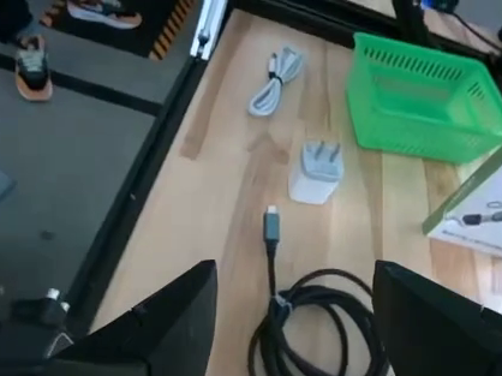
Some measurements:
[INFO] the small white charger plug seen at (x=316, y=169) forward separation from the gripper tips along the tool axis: 0.188 m.
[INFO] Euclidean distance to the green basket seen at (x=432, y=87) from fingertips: 0.384 m.
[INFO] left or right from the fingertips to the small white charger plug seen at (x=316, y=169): Right.
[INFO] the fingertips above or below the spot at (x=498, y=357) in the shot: Above.
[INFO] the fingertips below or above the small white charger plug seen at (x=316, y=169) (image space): Below.
